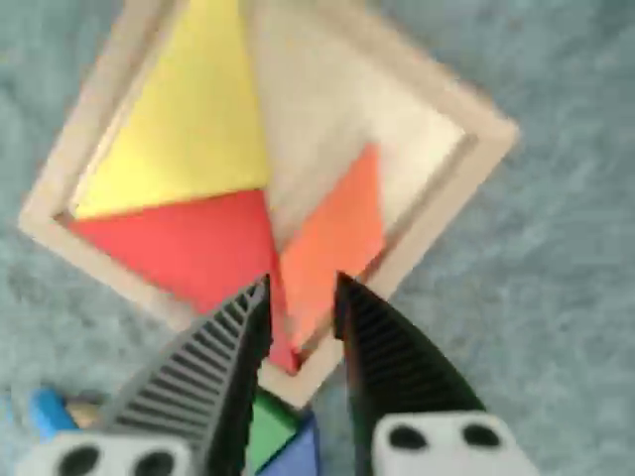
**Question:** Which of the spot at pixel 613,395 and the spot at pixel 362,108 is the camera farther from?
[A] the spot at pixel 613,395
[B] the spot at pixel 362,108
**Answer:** A

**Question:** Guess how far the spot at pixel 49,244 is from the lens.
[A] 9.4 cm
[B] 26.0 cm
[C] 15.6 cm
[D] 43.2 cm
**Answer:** C

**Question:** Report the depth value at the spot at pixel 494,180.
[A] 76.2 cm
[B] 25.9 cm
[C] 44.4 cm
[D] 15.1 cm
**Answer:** D

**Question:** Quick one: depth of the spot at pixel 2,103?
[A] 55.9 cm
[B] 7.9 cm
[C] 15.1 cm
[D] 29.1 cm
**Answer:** C

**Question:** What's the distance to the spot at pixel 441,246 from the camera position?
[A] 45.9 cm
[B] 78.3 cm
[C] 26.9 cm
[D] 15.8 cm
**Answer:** D

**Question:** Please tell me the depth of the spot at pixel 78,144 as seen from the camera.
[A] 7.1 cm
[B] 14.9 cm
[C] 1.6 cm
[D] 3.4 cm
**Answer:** B

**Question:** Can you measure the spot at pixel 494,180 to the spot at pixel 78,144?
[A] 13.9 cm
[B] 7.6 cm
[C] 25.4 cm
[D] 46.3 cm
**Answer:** A

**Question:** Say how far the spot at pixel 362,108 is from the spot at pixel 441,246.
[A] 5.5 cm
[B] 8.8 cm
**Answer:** A

